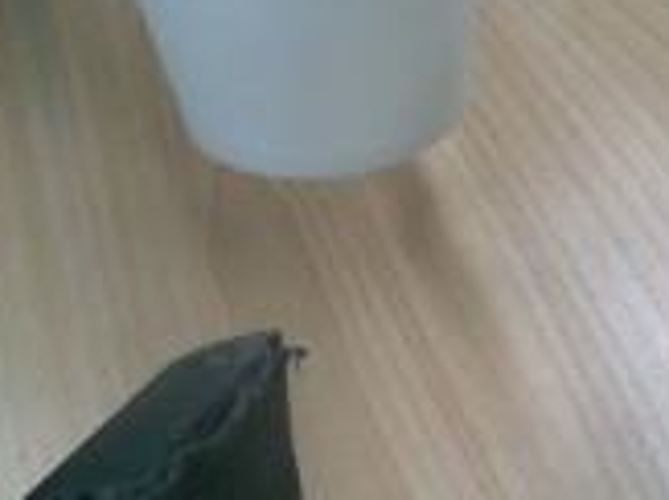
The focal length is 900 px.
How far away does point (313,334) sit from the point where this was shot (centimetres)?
20.5 centimetres
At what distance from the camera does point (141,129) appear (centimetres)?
25.9 centimetres
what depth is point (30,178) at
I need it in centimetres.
25.9 centimetres
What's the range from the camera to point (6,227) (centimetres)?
25.1 centimetres
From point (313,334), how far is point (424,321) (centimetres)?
2.5 centimetres
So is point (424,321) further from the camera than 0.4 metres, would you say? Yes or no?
No
